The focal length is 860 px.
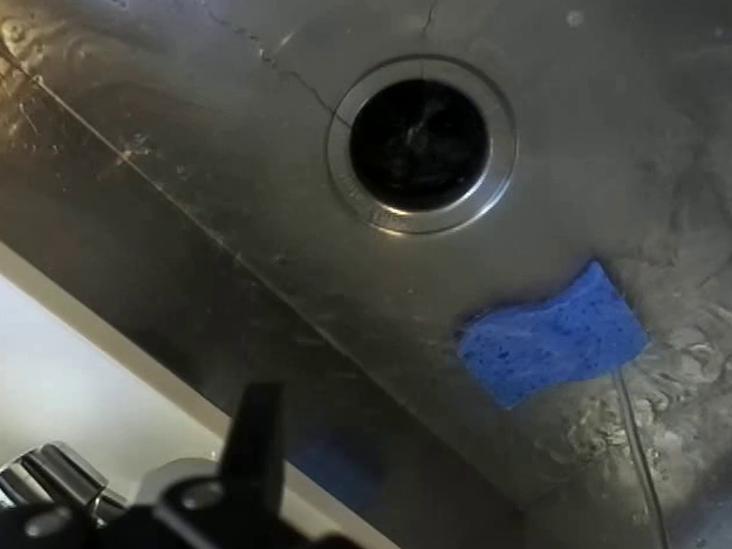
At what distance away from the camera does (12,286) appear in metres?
0.385

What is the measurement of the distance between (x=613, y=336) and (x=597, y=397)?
0.225 ft

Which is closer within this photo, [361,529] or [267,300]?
[361,529]

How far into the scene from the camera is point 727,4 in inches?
19.07

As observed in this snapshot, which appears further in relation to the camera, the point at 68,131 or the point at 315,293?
the point at 315,293

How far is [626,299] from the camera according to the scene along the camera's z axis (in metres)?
0.581

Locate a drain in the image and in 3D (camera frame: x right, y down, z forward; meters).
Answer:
(419, 142), at (0.033, -0.080, 0.532)

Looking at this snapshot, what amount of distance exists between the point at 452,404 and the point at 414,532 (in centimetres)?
11.5

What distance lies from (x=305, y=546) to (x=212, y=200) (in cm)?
46.8

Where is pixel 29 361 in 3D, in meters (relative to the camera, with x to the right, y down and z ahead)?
(-0.161, 0.042, 0.406)

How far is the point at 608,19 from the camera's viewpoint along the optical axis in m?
0.491

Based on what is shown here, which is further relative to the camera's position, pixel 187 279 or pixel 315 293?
pixel 315 293

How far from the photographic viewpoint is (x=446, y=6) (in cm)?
48.9

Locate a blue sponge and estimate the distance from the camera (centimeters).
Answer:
[553,338], 58.2 centimeters

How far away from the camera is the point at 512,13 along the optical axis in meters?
0.491

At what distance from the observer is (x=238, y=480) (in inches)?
4.77

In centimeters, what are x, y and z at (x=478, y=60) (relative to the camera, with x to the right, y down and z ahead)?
(6.4, -12.3, 50.4)

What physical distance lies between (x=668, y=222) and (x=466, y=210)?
128 mm

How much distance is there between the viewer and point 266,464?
0.419 ft
